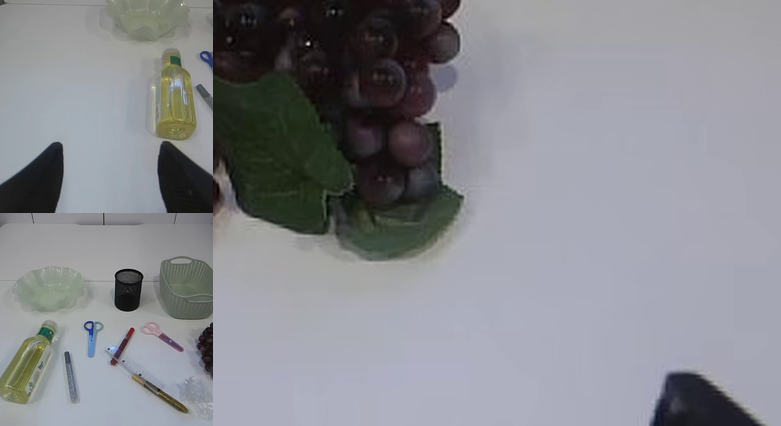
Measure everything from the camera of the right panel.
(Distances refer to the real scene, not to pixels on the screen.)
how far away is the spot at (x=532, y=21) from the spot at (x=648, y=11)

5.9 cm

how far away is the spot at (x=674, y=29) from the spot at (x=582, y=418)

21.8 cm

how far away is the spot at (x=473, y=37) from the spot at (x=689, y=249)

14.6 cm

Is the camera more than 20 cm away from the spot at (x=214, y=412)? Reply YES or NO.

YES

